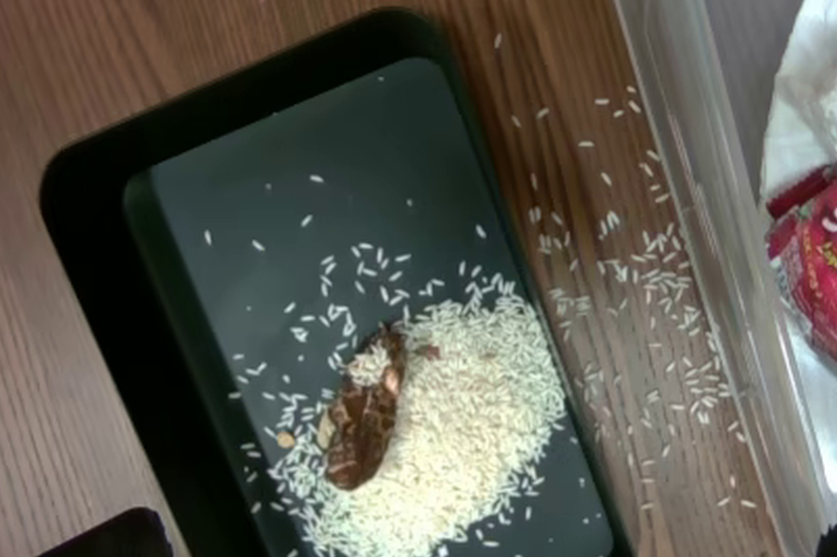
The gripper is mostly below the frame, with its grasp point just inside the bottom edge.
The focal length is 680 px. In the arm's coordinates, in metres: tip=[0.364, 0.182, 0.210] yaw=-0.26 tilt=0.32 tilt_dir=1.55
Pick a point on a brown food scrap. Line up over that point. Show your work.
Brown food scrap: pixel (362, 414)
Where the gripper would land: (532, 318)
Gap right in the picture ≈ -0.073 m
Gap up in the picture ≈ -0.041 m
Picture right, in the arm's axes = (cos(yaw), sin(yaw)) = (cos(-0.26), sin(-0.26)) = (0.966, -0.257)
Picture up, in the arm's axes = (-sin(yaw), cos(yaw)) = (0.257, 0.966)
Move = gap right · picture right + gap up · picture up = -0.073 · (0.966, -0.257) + (-0.041) · (0.257, 0.966) = (-0.081, -0.021) m
Target = tip + move = (0.364, 0.182) + (-0.081, -0.021) = (0.283, 0.161) m
Length of the move = √((-0.081)² + (-0.021)²) = 0.084 m
Already lined up (within 0.02 m)? 0.084 ≥ 0.02, so no
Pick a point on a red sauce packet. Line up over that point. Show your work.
Red sauce packet: pixel (821, 251)
Where the gripper would land: (532, 318)
Gap right in the picture ≈ 0.112 m
Gap up in the picture ≈ 0.034 m
Picture right, in the arm's axes = (cos(yaw), sin(yaw)) = (cos(-0.26), sin(-0.26)) = (0.966, -0.257)
Picture up, in the arm's axes = (-sin(yaw), cos(yaw)) = (0.257, 0.966)
Move = gap right · picture right + gap up · picture up = 0.112 · (0.966, -0.257) + 0.034 · (0.257, 0.966) = (0.117, 0.004) m
Target = tip + move = (0.364, 0.182) + (0.117, 0.004) = (0.481, 0.186) m
Length of the move = √(0.117² + 0.004²) = 0.117 m
Already lined up (within 0.02 m)? 0.117 ≥ 0.02, so no
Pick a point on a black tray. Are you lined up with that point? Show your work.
Black tray: pixel (199, 170)
Where the gripper would land: (532, 318)
Gap right in the picture ≈ -0.154 m
Gap up in the picture ≈ 0.064 m
Picture right, in the arm's axes = (cos(yaw), sin(yaw)) = (cos(-0.26), sin(-0.26)) = (0.966, -0.257)
Picture up, in the arm's axes = (-sin(yaw), cos(yaw)) = (0.257, 0.966)
Move = gap right · picture right + gap up · picture up = -0.154 · (0.966, -0.257) + 0.064 · (0.257, 0.966) = (-0.132, 0.101) m
Target = tip + move = (0.364, 0.182) + (-0.132, 0.101) = (0.232, 0.283) m
Length of the move = √((-0.132)² + 0.101²) = 0.166 m
Lined up (within 0.02 m)? 0.166 ≥ 0.02, so no
